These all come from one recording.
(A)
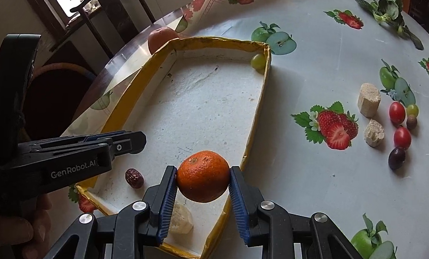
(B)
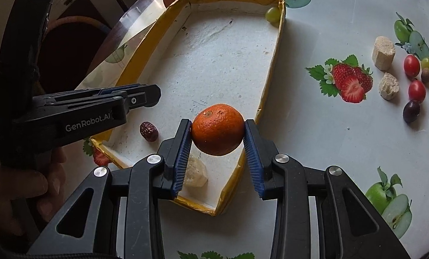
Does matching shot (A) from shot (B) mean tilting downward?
No.
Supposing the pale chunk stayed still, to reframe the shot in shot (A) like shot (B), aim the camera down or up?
Down.
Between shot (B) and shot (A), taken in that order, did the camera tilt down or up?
Up.
